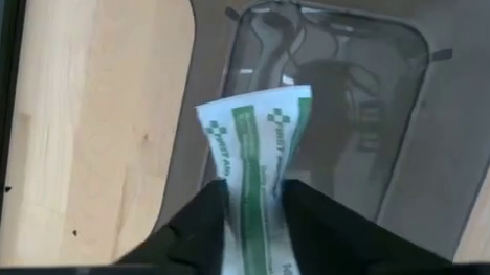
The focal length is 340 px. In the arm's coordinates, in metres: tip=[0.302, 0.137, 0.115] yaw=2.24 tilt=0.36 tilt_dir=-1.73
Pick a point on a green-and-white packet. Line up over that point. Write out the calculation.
Green-and-white packet: pixel (253, 122)
Going straight down, the gripper lands at: (251, 191)
Offset right in the image ≈ 0.002 m
Offset up in the image ≈ 0.023 m
Image right, in the arm's axes = (cos(yaw), sin(yaw)) = (cos(2.24), sin(2.24)) = (-0.620, 0.784)
Image up, in the arm's axes = (-sin(yaw), cos(yaw)) = (-0.784, -0.620)
Move = offset right × image right + offset up × image up = 0.002 × (-0.620, 0.784) + 0.023 × (-0.784, -0.620) = (-0.019, -0.013) m
Target = tip + move = (0.302, 0.137) + (-0.019, -0.013) = (0.283, 0.124) m
Distance to move = √((-0.019)² + (-0.013)²) = 0.023 m
Lined up already (within 0.02 m)? 0.023 ≥ 0.02, so no
